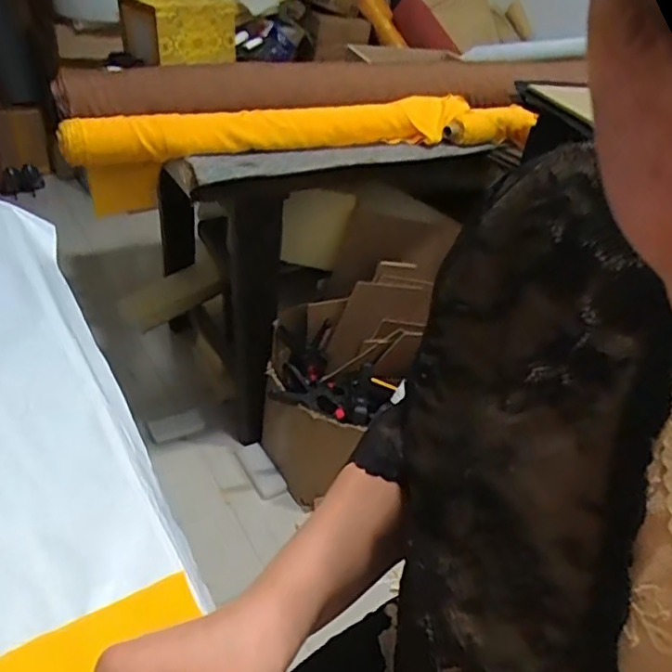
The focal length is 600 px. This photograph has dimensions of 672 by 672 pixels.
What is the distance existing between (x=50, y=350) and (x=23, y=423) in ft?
0.37

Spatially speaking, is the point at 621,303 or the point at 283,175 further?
the point at 283,175

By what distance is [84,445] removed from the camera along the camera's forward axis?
48.9 cm

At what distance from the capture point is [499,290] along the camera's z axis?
10.99 inches

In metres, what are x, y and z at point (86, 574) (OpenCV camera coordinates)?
(-0.169, 0.162, 0.406)

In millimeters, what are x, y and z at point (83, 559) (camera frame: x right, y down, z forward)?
(-174, 154, 412)

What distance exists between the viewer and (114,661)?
0.895 ft

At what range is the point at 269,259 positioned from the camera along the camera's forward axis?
1287 mm

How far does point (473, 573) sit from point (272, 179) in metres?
0.85

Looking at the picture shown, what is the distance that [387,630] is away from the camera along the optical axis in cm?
51.2

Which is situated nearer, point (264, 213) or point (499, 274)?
point (499, 274)

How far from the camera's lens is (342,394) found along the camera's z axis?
1.30m

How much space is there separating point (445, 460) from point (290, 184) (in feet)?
2.74

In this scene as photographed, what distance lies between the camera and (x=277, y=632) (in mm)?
310

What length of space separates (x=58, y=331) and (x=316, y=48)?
2294 millimetres

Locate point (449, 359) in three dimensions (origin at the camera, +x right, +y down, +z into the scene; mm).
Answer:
(56, 12, 295)

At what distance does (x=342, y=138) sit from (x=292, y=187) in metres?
0.16

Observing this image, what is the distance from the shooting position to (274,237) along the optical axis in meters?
1.23

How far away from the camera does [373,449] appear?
0.45 m

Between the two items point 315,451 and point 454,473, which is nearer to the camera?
point 454,473

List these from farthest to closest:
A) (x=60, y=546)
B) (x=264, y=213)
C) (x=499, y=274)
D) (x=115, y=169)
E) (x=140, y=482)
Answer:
(x=264, y=213)
(x=115, y=169)
(x=140, y=482)
(x=60, y=546)
(x=499, y=274)

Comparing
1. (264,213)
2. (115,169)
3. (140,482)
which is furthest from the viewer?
(264,213)

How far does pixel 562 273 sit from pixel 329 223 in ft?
3.27
